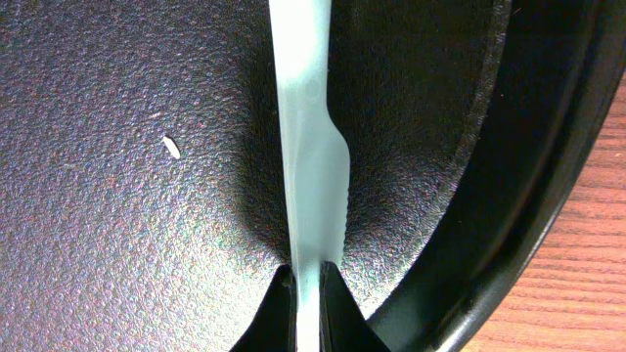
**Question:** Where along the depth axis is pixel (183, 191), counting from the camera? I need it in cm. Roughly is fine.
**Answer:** 9 cm.

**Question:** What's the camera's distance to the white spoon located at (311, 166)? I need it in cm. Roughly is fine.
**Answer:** 9 cm.

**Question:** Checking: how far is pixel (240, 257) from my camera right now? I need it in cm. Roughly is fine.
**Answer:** 10 cm.

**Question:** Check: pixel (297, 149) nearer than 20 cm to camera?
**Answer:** Yes.

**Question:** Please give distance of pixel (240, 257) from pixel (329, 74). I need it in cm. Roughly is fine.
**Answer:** 6 cm.

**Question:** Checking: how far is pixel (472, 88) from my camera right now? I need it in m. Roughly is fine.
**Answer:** 0.09 m.

